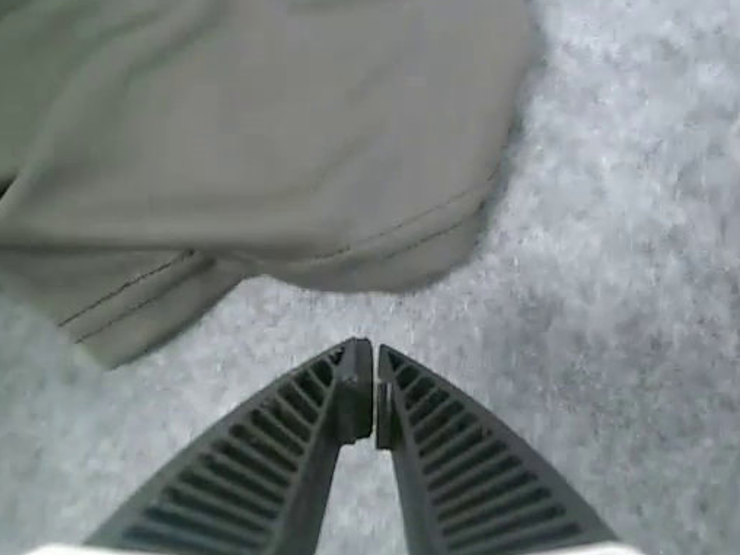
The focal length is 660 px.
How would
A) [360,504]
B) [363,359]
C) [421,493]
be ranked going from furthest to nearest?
[360,504] → [363,359] → [421,493]

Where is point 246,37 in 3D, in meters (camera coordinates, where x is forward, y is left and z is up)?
(0.214, 0.040, 0.078)

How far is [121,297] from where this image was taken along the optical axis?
20.3 centimetres

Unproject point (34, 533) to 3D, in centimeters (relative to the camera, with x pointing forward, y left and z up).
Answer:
(19.5, 9.4, -7.2)

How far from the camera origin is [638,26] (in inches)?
8.27

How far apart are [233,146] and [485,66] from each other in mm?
84

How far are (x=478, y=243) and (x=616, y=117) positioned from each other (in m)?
0.062

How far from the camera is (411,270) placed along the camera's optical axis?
201 millimetres

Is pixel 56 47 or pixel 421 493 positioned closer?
pixel 421 493

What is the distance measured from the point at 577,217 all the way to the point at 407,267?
0.056m

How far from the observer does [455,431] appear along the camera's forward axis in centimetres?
10.6

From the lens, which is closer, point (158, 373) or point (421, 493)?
point (421, 493)

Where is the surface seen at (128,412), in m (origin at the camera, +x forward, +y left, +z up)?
(0.200, 0.070, -0.039)

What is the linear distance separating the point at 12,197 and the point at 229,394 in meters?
0.085

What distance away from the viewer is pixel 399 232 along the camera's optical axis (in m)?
0.196

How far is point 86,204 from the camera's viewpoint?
0.201 meters

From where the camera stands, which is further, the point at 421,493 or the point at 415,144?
the point at 415,144

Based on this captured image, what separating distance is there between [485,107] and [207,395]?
0.406 feet

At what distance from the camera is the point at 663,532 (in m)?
0.191

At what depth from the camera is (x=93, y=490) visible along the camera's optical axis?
0.197m

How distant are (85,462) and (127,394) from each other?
2.2 centimetres

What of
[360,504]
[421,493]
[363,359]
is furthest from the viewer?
[360,504]

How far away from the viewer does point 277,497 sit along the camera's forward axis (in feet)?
0.303
